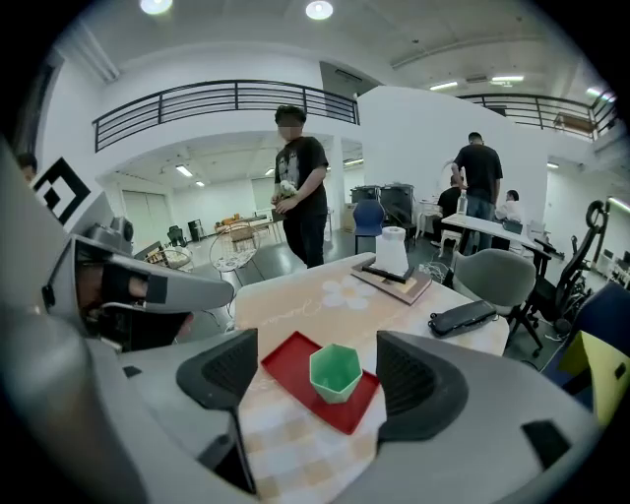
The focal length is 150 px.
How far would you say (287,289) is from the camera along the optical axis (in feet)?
1.560

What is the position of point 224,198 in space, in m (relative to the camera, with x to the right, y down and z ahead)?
(-3.016, -1.910, 4.296)

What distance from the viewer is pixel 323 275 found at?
0.545 meters

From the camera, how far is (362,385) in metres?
0.190

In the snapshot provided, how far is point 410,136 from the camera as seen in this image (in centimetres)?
217.1

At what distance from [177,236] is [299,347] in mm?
5247

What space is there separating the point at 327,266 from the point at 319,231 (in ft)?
1.661

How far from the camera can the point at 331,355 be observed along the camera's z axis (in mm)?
189

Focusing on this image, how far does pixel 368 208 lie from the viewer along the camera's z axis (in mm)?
1886

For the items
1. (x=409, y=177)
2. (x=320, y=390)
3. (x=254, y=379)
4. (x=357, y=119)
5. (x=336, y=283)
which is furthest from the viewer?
(x=357, y=119)

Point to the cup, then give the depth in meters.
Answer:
(335, 373), 0.195 meters

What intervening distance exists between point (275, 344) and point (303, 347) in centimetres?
6.6

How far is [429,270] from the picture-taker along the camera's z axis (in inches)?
62.35

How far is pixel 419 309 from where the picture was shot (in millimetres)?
328

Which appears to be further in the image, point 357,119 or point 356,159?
point 356,159

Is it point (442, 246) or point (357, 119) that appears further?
point (357, 119)

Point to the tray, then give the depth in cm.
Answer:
[286,363], 24.3 cm

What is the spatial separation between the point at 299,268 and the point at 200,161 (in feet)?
12.104

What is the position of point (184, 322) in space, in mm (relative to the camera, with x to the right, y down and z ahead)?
(-123, 62, 105)
